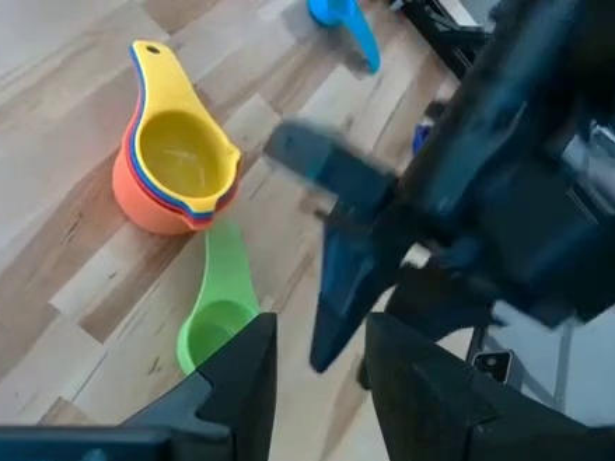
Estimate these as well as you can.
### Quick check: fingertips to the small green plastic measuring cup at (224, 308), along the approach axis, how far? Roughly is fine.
I'd say 8in.

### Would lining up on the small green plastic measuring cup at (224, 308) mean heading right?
No

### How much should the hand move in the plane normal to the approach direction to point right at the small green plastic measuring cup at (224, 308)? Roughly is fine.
Shift 2in to the left and 4in down.

